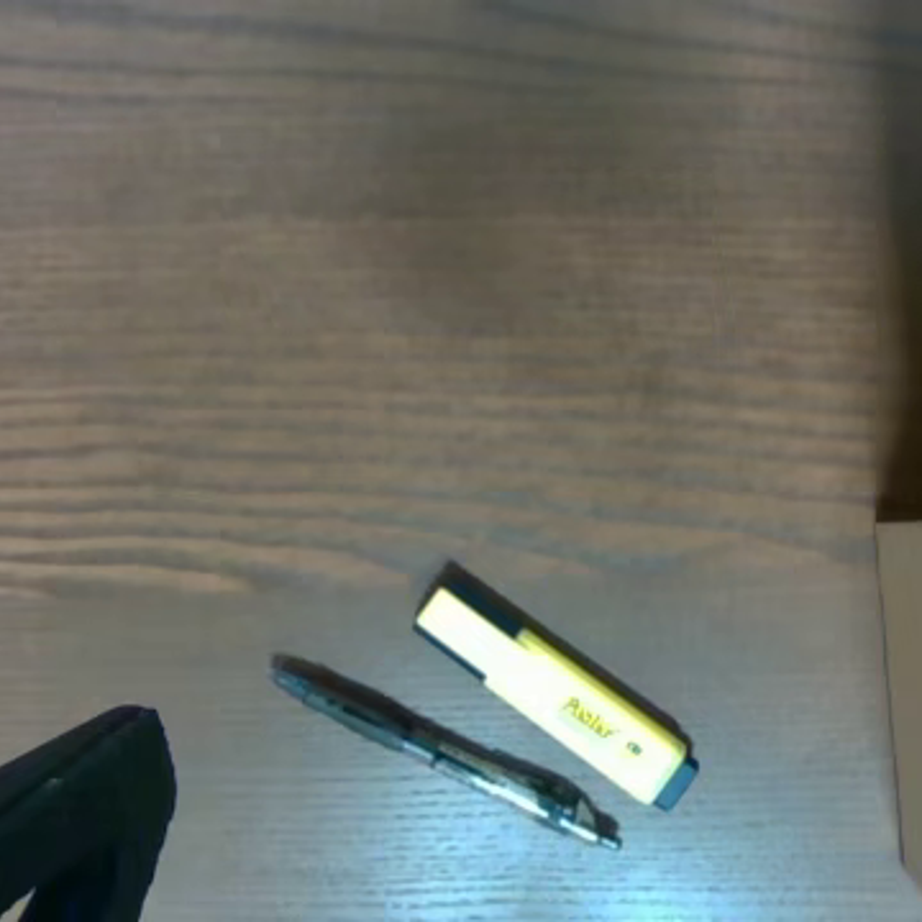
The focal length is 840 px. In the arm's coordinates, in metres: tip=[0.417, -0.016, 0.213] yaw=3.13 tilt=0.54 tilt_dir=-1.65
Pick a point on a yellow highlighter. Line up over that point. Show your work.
Yellow highlighter: pixel (472, 623)
Where the gripper would land: (528, 602)
Gap right in the image ~ -0.020 m
Gap up in the image ~ -0.006 m
Image right, in the arm's axes = (cos(yaw), sin(yaw)) = (cos(3.13), sin(3.13)) = (-1.000, 0.012)
Image up, in the arm's axes = (-sin(yaw), cos(yaw)) = (-0.012, -1.000)
Move = gap right * image right + gap up * image up = -0.020 * (-1.000, 0.012) + (-0.006) * (-0.012, -1.000) = (0.020, 0.006) m
Goal = tip + move = (0.417, -0.016) + (0.020, 0.006) = (0.437, -0.010) m
Distance to move = sqrt(0.020**2 + 0.006**2) = 0.021 m
Already lined up (within 0.02 m)? 0.021 >= 0.02, so no
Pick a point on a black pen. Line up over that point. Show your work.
Black pen: pixel (487, 769)
Where the gripper would land: (528, 602)
Gap right in the image ~ -0.014 m
Gap up in the image ~ -0.060 m
Image right, in the arm's axes = (cos(yaw), sin(yaw)) = (cos(3.13), sin(3.13)) = (-1.000, 0.012)
Image up, in the arm's axes = (-sin(yaw), cos(yaw)) = (-0.012, -1.000)
Move = gap right * image right + gap up * image up = -0.014 * (-1.000, 0.012) + (-0.060) * (-0.012, -1.000) = (0.015, 0.060) m
Goal = tip + move = (0.417, -0.016) + (0.015, 0.060) = (0.432, 0.044) m
Distance to move = sqrt(0.015**2 + 0.060**2) = 0.062 m
Already lined up (within 0.02 m)? 0.062 >= 0.02, so no
